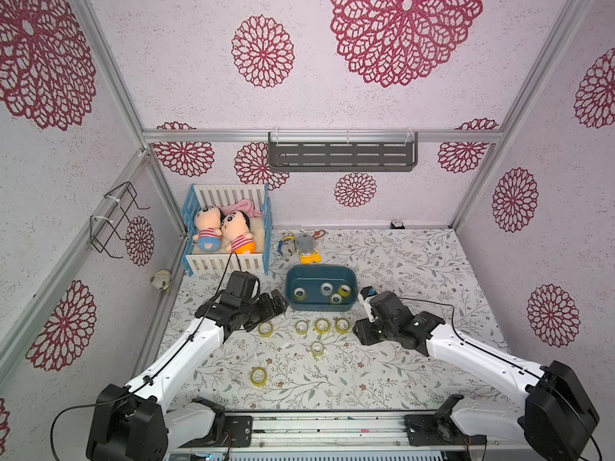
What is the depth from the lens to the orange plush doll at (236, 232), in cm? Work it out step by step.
Edge pixels: (231, 211), (242, 253)
True size ≈ 15.7 cm
Size in the image = √((242 - 231)² + (253 - 211)²) = 43 px
Focal length ≈ 290 px
Depth = focal length · true size / size in the image = 290 · 15.7 / 43 = 105.9 cm
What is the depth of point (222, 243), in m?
1.095
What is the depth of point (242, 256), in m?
1.024
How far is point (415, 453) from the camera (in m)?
0.731
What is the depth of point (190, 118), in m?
0.923
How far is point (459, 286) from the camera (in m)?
1.052
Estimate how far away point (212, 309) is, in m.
0.595
